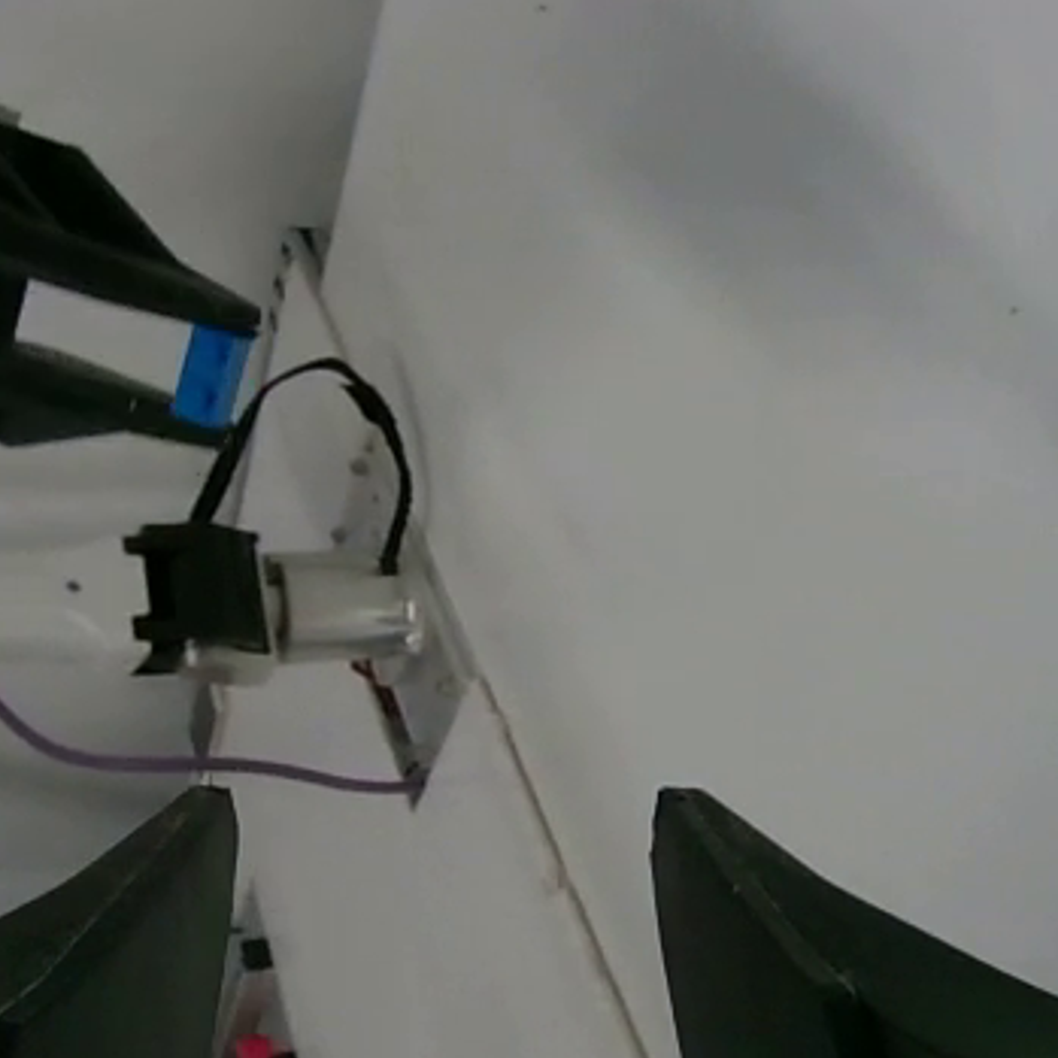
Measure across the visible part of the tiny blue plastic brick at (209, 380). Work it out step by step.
Actual size ≈ 1.6 cm
Endpoints: (199, 423), (222, 331)
Apparent size = √((222 − 199)² + (423 − 331)²) = 95 px
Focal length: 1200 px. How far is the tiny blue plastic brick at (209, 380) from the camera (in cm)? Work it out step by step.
Depth = focal length × actual size / apparent size = 1200 × 1.6 / 95 = 20.2 cm
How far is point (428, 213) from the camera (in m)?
0.663
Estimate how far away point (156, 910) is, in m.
0.106
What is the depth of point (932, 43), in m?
0.337
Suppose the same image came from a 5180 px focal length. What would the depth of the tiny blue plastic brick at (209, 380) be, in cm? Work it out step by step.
Depth = focal length × actual size / apparent size = 5180 × 1.6 / 95 = 87.2 cm
